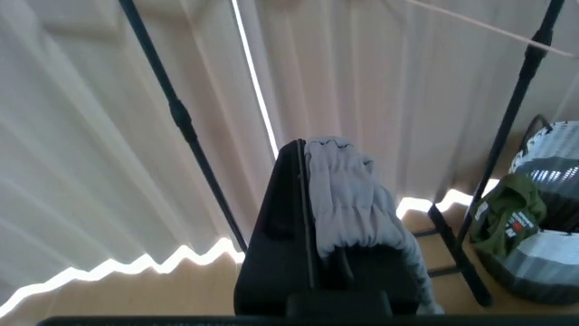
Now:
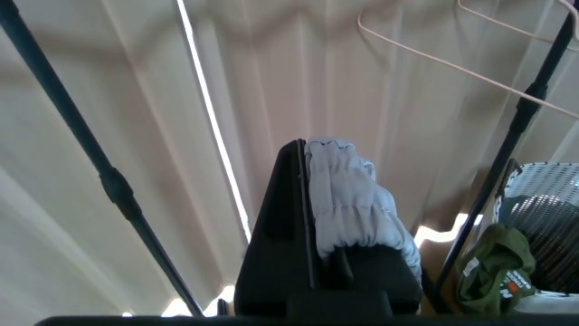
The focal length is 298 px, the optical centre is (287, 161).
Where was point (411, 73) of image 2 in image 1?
[430, 31]
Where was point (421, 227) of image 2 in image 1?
[450, 191]
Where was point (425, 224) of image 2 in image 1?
[455, 187]
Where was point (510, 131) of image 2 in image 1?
[520, 79]
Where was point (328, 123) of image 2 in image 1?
[353, 79]
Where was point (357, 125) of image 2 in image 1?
[380, 81]
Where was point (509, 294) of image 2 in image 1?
[513, 233]
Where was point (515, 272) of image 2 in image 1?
[520, 212]
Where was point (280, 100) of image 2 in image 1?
[309, 57]
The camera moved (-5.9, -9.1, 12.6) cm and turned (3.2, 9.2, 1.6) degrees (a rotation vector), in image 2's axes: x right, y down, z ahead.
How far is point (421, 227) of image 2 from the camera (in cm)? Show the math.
Match in image 1: (450, 191)
Lens distortion: small
Without the rotation = (450, 191) rotated by (-3.2, -9.2, -1.6) degrees = (394, 202)
Parallax in x = 394 - 421 = -27 px
Pixels from centre = 394 - 287 = 107 px
Depth = (focal length * move right - pixels from centre * move ahead) / parallax = (298 * (-5.9) - 107 * 12.6) / (-27) = (-1758.2 - 1348.2) / (-27) = -3106.4 / (-27) = 115.1 cm
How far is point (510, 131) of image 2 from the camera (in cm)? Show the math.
Match in image 1: (520, 79)
Lens distortion: small
Without the rotation = (520, 79) rotated by (-3.2, -9.2, -1.6) degrees = (447, 99)
Parallax in x = 447 - 510 = -63 px
Pixels from centre = 447 - 287 = 160 px
Depth = (focal length * move right - pixels from centre * move ahead) / parallax = (298 * (-5.9) - 160 * 12.6) / (-63) = (-1758.2 - 2016) / (-63) = -3774.2 / (-63) = 59.9 cm
